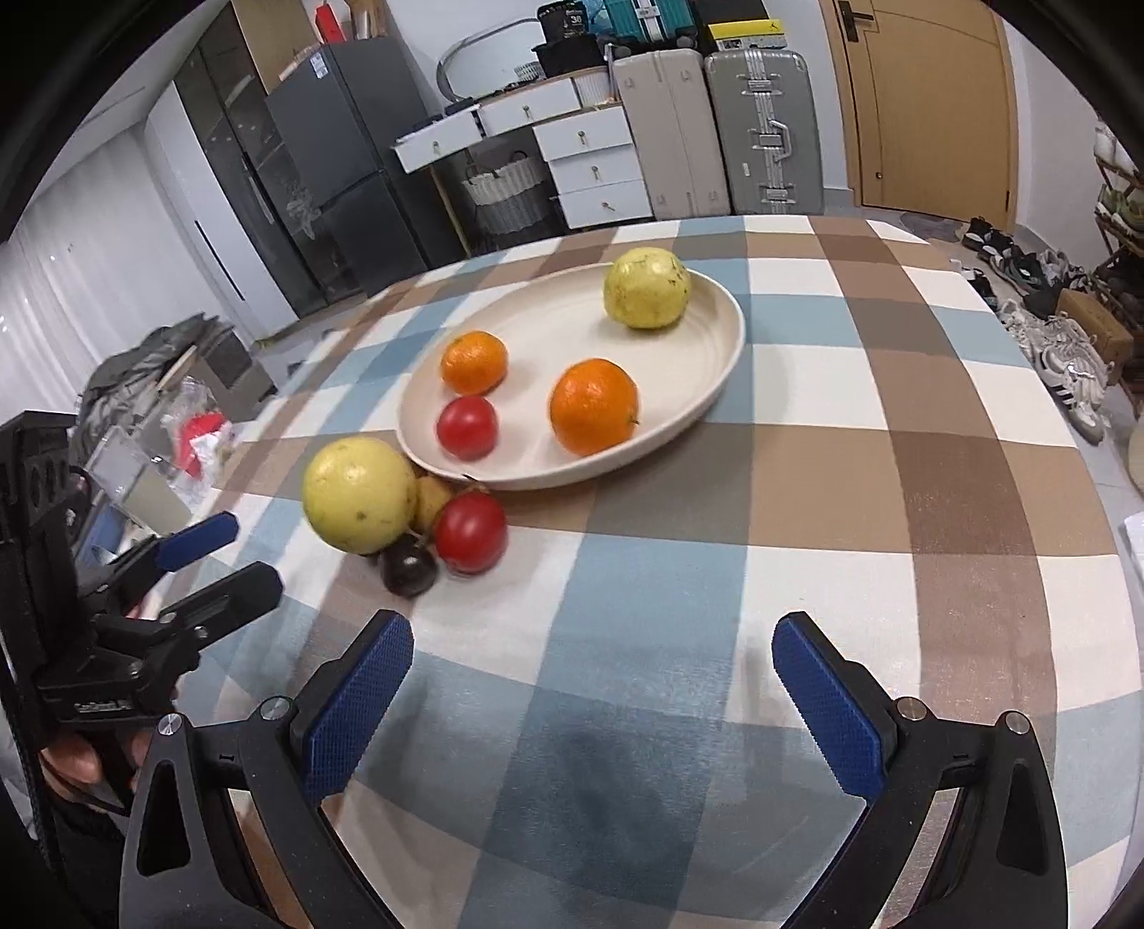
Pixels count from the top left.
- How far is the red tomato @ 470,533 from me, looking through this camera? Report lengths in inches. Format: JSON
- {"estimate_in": 7.2}
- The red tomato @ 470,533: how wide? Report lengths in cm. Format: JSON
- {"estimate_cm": 3.4}
